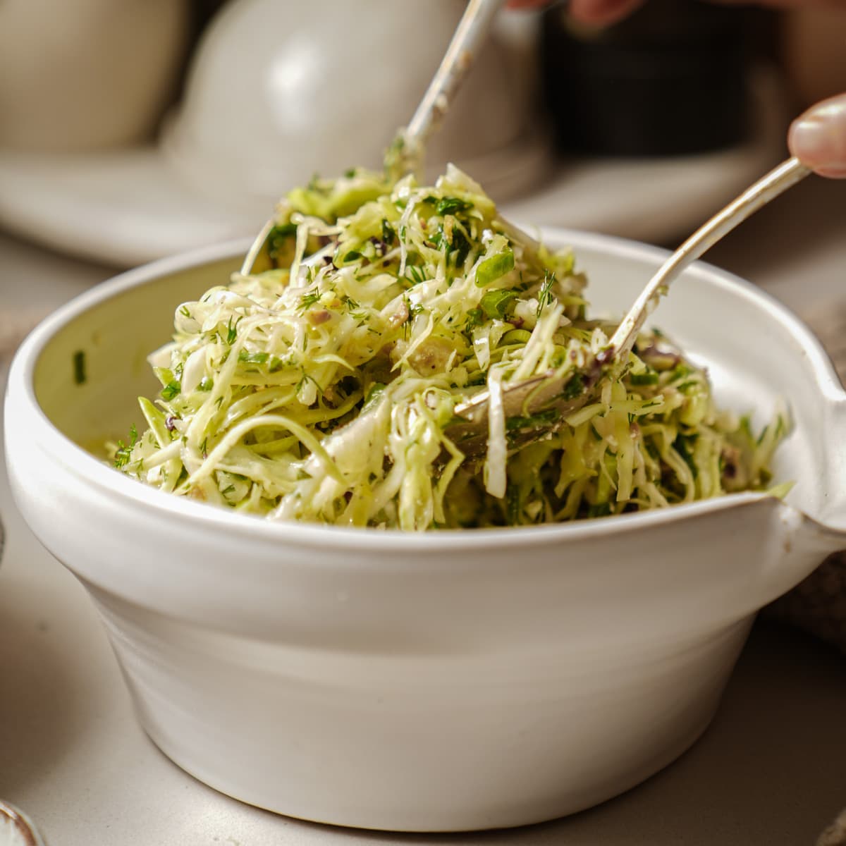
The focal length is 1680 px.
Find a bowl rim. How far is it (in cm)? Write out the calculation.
Position in the image: (378, 534)
Opposite edges: (5, 410), (840, 398)
Size in the image = √((840 − 5)² + (410 − 398)²) = 835 px
True size ≈ 18.8 cm
Depth = focal length × true size ÷ size in the image = 1680 × 18.8 ÷ 835 = 37.8 cm
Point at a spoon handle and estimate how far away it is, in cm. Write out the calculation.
Position in the image: (701, 246)
Opposite edges: (605, 354), (794, 156)
Size in the image = √((794 − 605)² + (354 − 156)²) = 274 px
True size ≈ 7.1 cm
Depth = focal length × true size ÷ size in the image = 1680 × 7.1 ÷ 274 = 43.5 cm
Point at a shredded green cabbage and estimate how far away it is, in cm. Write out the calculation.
Position in the image: (401, 375)
Opposite edges: (152, 354), (782, 420)
Size in the image = √((782 − 152)² + (420 − 354)²) = 633 px
True size ≈ 16.1 cm
Depth = focal length × true size ÷ size in the image = 1680 × 16.1 ÷ 633 = 42.7 cm
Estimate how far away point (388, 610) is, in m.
0.352
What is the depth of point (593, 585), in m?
0.356
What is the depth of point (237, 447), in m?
0.412
